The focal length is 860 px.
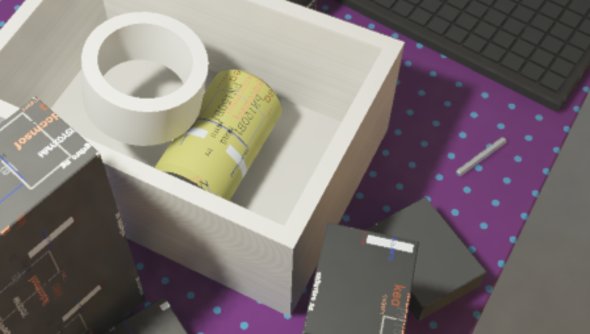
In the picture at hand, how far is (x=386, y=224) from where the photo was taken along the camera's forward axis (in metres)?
0.70

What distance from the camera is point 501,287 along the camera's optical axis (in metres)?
1.69

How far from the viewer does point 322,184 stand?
61.4 centimetres

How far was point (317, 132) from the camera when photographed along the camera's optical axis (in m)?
0.78

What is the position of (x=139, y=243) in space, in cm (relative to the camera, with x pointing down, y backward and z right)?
(6.5, -71.8, -13.0)

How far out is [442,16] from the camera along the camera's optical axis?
83.5cm

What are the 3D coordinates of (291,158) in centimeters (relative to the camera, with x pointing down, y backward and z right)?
(-0.8, -76.4, -0.4)

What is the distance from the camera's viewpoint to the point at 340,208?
2.344ft

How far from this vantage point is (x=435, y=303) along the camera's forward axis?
26.59 inches

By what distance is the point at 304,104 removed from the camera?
2.591ft

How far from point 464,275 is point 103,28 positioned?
34.3 centimetres

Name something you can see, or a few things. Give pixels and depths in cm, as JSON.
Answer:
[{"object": "box", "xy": [436, 258], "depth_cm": 69.0}, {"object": "jar", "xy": [224, 133], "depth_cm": 69.8}]
